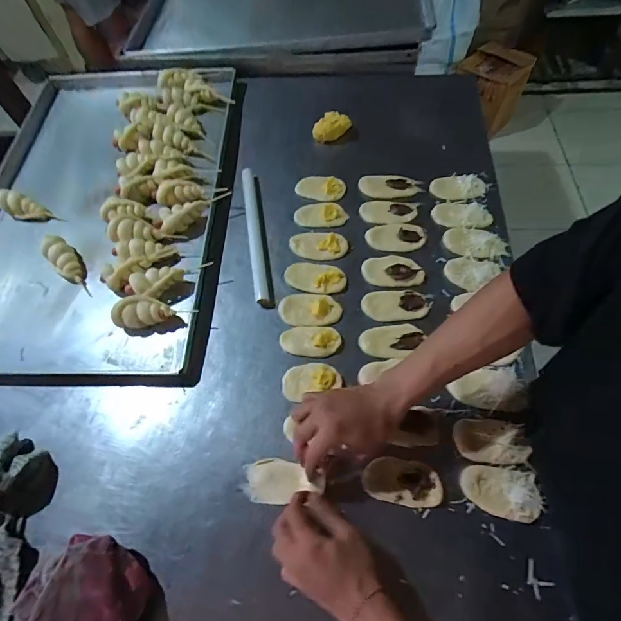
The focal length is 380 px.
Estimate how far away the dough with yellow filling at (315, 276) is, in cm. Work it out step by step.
Edges: (284, 274), (347, 282)
Physical span ~ 10.5 cm
Apparent span = sqrt((347 - 284)**2 + (282 - 274)**2) = 64 px
Depth = focal length * physical span / apparent span = 380 * 10.5 / 64 = 62.3 cm
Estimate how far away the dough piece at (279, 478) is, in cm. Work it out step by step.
Edges: (242, 486), (325, 485)
Physical span ~ 10.5 cm
Apparent span = sqrt((325 - 242)**2 + (486 - 485)**2) = 83 px
Depth = focal length * physical span / apparent span = 380 * 10.5 / 83 = 48.1 cm
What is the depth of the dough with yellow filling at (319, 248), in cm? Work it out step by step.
Edges: (289, 246), (349, 246)
Physical span ~ 10.4 cm
Apparent span = 349 - 289 = 60 px
Depth = focal length * physical span / apparent span = 380 * 10.4 / 60 = 65.9 cm
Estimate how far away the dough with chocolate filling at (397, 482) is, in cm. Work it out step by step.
Edges: (362, 473), (444, 492)
Physical span ~ 10.6 cm
Apparent span = sqrt((444 - 362)**2 + (492 - 473)**2) = 84 px
Depth = focal length * physical span / apparent span = 380 * 10.6 / 84 = 48.0 cm
